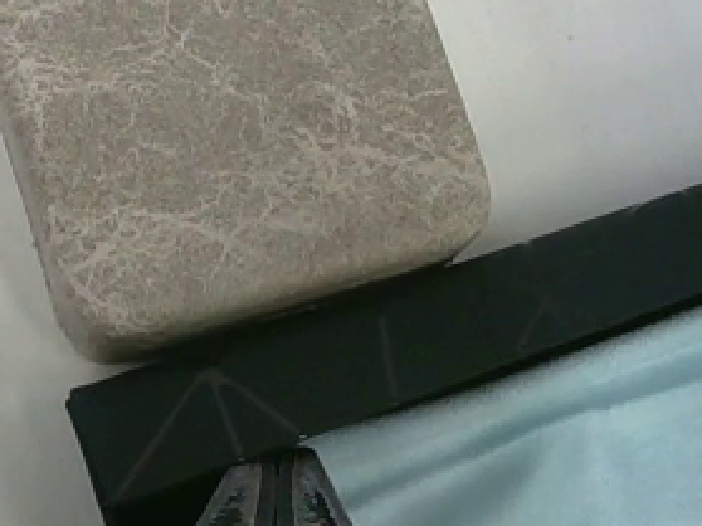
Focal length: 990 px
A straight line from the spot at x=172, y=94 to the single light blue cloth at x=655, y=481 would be 10.2 cm long.
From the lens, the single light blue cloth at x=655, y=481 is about 16.8 cm away.
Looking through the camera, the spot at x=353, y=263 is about 14.1 cm away.
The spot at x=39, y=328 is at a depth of 15.9 cm.
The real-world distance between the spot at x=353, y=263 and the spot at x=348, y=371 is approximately 1.5 cm.
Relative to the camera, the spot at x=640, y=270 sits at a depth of 15.7 cm.
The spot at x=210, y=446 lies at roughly 13.1 cm from the camera.
